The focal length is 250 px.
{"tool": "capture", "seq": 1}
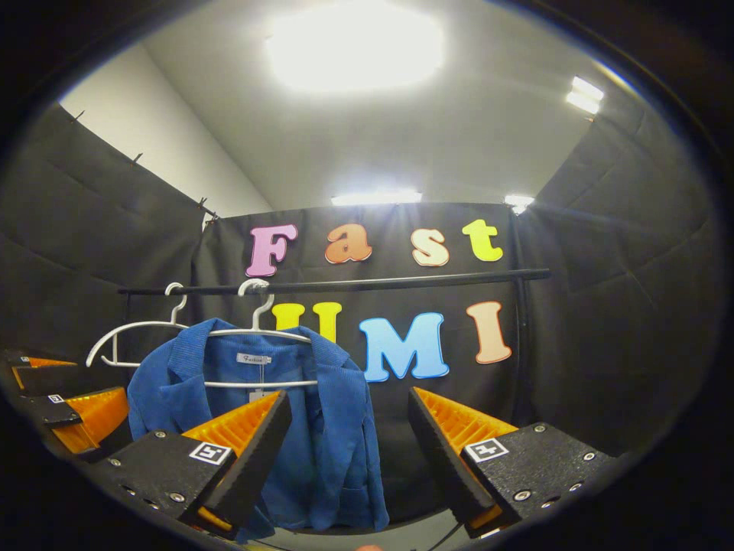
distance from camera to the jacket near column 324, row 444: 0.3 m
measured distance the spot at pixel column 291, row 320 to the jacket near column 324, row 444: 0.8 m
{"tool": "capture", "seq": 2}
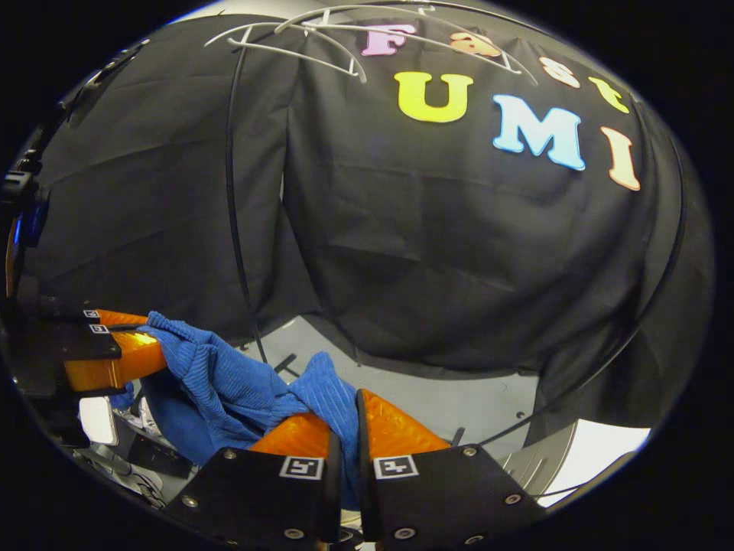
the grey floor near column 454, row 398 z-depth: 0.9 m
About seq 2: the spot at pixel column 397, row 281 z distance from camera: 0.9 m
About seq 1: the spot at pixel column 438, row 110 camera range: 1.7 m
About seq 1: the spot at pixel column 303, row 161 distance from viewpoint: 2.4 m
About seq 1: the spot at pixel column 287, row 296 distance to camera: 1.1 m
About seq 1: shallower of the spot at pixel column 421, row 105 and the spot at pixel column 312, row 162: the spot at pixel column 421, row 105
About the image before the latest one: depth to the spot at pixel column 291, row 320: 1.0 m
